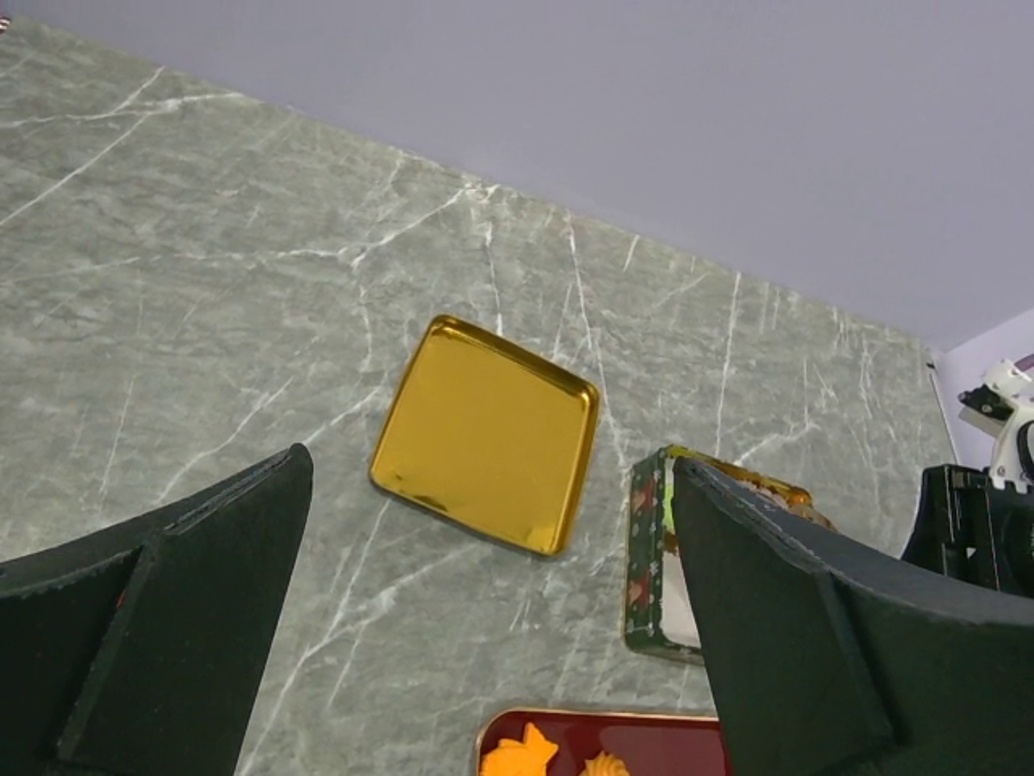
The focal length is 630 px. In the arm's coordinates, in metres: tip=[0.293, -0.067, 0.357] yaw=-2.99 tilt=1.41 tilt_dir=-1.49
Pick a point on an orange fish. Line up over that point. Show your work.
Orange fish: pixel (525, 752)
Spot straight below the gripper: (294, 646)
Error right in the image ≈ 0.164 m
Error up in the image ≈ -0.060 m
Image right, in the arm's axes = (cos(yaw), sin(yaw)) = (cos(-2.99), sin(-2.99)) = (-0.989, -0.151)
Image up, in the arm's axes = (-sin(yaw), cos(yaw)) = (0.151, -0.989)
Move = error right × image right + error up × image up = 0.164 × (-0.989, -0.151) + (-0.060) × (0.151, -0.989) = (-0.171, 0.035) m
New position = tip + move = (0.293, -0.067) + (-0.171, 0.035) = (0.122, -0.032) m
Distance to move = √((-0.171)² + 0.035²) = 0.175 m
Lined up before moving (within 0.02 m)? 0.175 ≥ 0.02, so no
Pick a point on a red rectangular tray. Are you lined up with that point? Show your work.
Red rectangular tray: pixel (655, 744)
Spot straight below the gripper: (294, 646)
Error right in the image ≈ 0.281 m
Error up in the image ≈ -0.054 m
Image right, in the arm's axes = (cos(yaw), sin(yaw)) = (cos(-2.99), sin(-2.99)) = (-0.989, -0.151)
Image up, in the arm's axes = (-sin(yaw), cos(yaw)) = (0.151, -0.989)
Move = error right × image right + error up × image up = 0.281 × (-0.989, -0.151) + (-0.054) × (0.151, -0.989) = (-0.286, 0.011) m
New position = tip + move = (0.293, -0.067) + (-0.286, 0.011) = (0.007, -0.056) m
Distance to move = √((-0.286)² + 0.011²) = 0.286 m
Lined up (within 0.02 m)? 0.286 ≥ 0.02, so no
